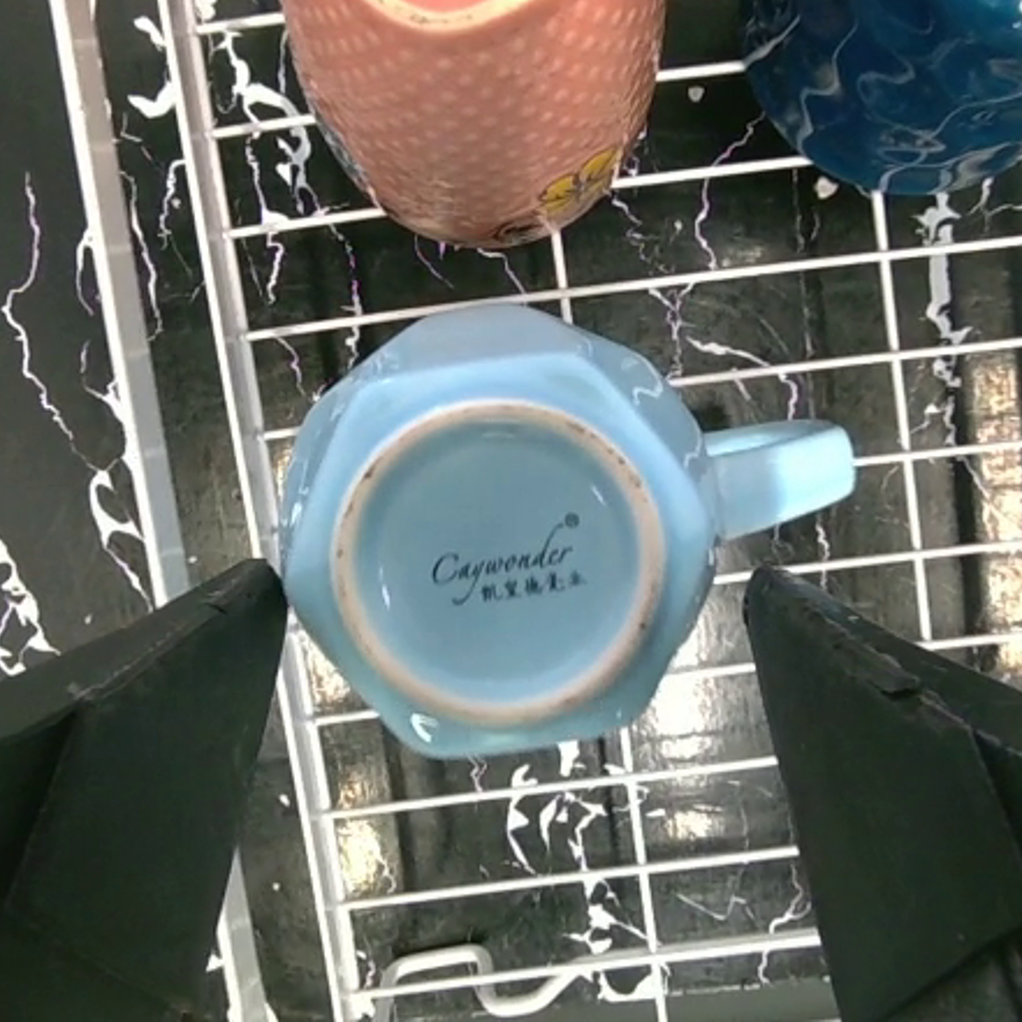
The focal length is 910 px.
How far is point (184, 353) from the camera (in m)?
0.279
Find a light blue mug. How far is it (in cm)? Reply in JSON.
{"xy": [494, 559], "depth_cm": 12.9}
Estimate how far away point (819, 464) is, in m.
0.172
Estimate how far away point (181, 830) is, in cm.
10.5
